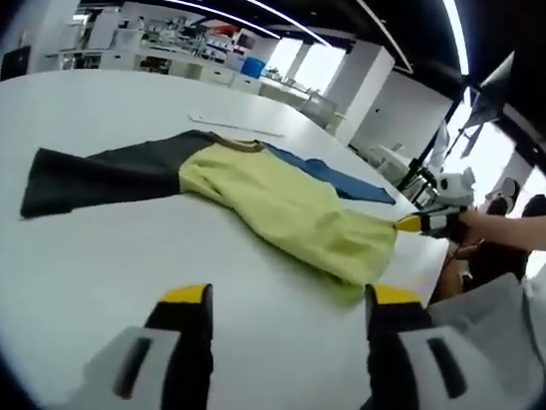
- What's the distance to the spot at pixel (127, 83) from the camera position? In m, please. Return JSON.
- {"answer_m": 0.52}
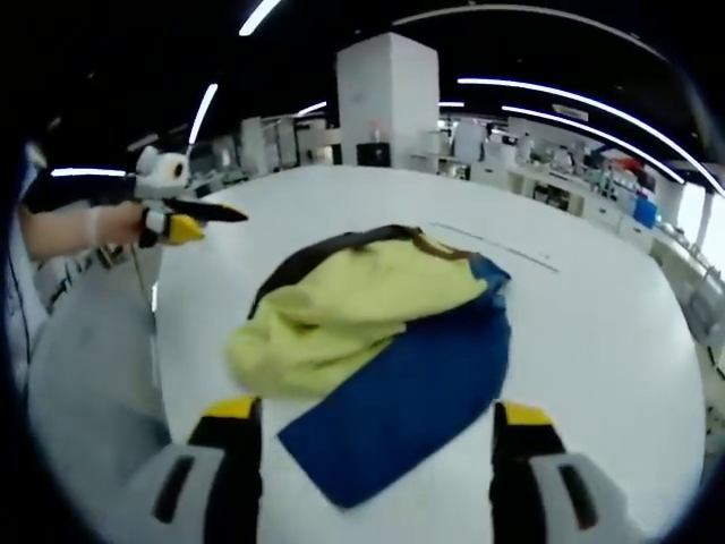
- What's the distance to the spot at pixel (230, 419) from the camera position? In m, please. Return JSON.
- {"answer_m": 0.07}
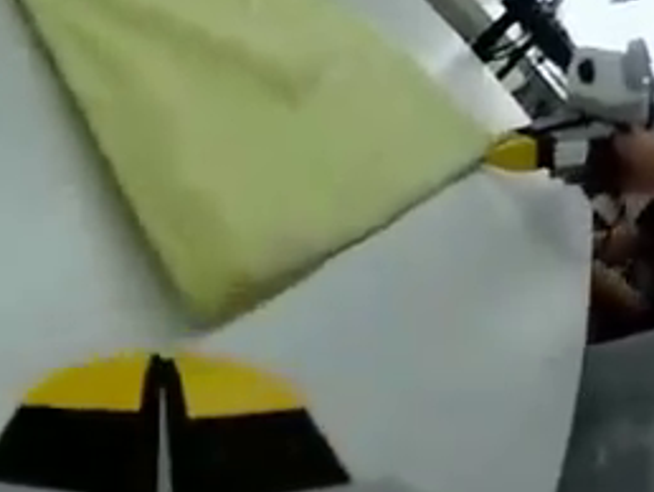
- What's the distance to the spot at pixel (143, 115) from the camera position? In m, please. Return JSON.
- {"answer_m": 0.18}
